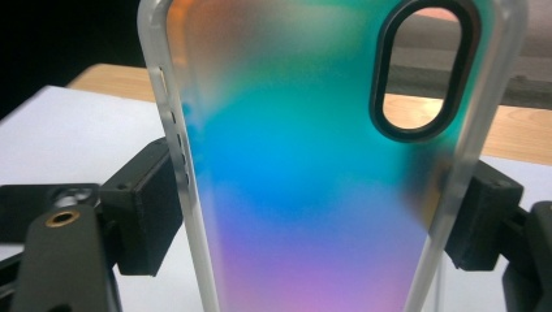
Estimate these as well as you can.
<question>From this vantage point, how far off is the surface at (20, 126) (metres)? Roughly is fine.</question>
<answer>0.47 metres.</answer>
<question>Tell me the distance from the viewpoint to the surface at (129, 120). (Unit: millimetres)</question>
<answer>428 millimetres.</answer>
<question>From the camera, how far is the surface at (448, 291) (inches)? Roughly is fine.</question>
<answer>8 inches.</answer>
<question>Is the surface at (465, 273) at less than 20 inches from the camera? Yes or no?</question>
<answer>Yes.</answer>
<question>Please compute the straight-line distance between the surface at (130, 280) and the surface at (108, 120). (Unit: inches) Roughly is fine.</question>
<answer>11 inches.</answer>
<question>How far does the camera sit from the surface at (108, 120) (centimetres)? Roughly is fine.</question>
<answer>44 centimetres.</answer>
